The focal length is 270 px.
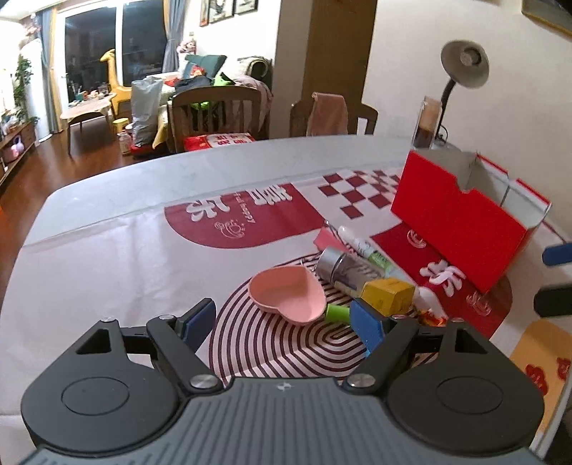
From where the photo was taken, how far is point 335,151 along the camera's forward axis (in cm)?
60.2

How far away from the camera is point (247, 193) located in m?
0.42

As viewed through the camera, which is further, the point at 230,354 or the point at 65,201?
the point at 65,201

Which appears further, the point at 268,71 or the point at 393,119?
the point at 268,71

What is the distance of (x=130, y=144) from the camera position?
85.06 inches

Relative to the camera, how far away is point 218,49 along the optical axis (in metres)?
2.67

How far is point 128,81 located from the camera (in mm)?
3333

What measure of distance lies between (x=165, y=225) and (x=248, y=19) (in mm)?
2581

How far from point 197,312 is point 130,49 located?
489.2cm

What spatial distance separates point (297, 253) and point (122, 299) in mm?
211

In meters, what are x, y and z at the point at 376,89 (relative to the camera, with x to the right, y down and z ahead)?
(0.464, -0.733, 1.112)

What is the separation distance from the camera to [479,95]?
679mm

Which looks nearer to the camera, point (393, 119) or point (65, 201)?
point (65, 201)

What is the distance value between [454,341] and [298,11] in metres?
2.35

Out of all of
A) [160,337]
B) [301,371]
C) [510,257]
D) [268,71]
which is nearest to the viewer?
[160,337]

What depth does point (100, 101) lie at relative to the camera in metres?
2.47

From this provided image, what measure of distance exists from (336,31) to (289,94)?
777 mm

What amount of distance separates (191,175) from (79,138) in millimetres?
3581

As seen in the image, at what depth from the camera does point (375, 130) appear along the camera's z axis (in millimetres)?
1210

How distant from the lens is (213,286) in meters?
0.27

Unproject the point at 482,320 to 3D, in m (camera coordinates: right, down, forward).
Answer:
(0.251, 0.102, 0.253)

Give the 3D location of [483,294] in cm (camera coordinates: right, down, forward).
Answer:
(27.3, 7.6, 28.1)

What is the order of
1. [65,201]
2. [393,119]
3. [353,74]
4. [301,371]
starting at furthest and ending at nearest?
[353,74], [393,119], [65,201], [301,371]
